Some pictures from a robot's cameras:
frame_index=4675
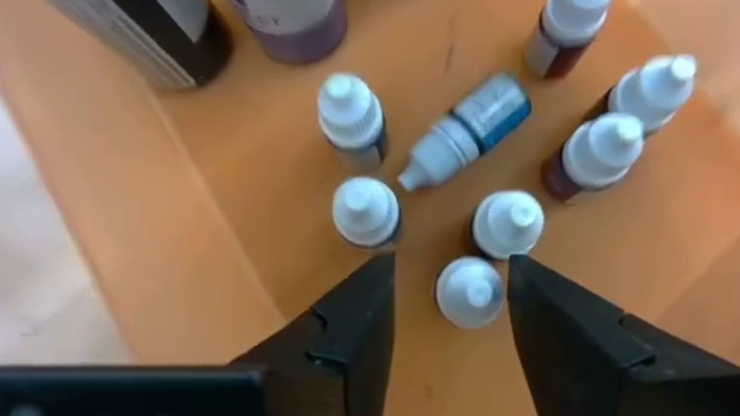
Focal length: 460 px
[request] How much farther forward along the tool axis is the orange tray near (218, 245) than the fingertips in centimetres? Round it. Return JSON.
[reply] {"result_cm": 4}
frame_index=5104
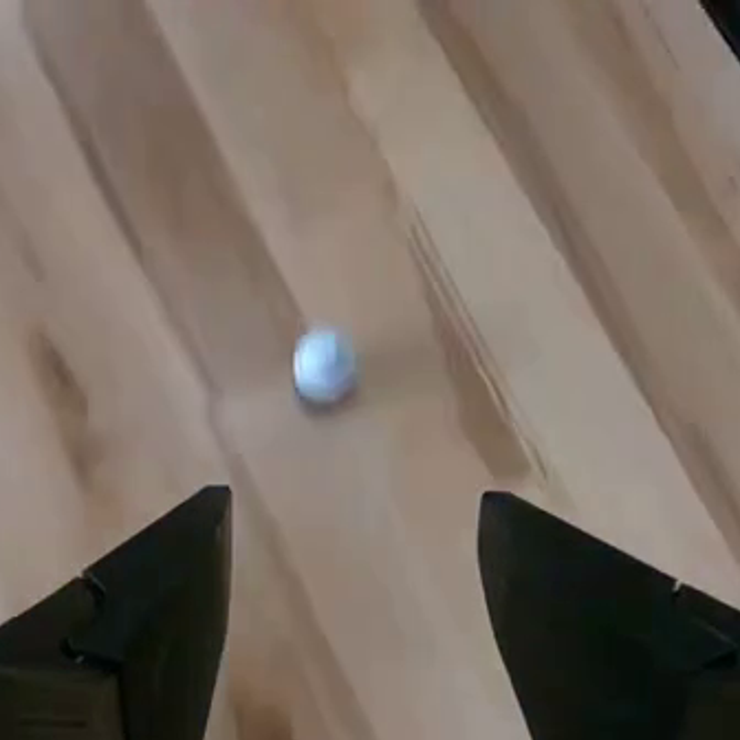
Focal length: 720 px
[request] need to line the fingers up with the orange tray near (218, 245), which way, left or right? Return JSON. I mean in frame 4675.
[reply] {"result": "left"}
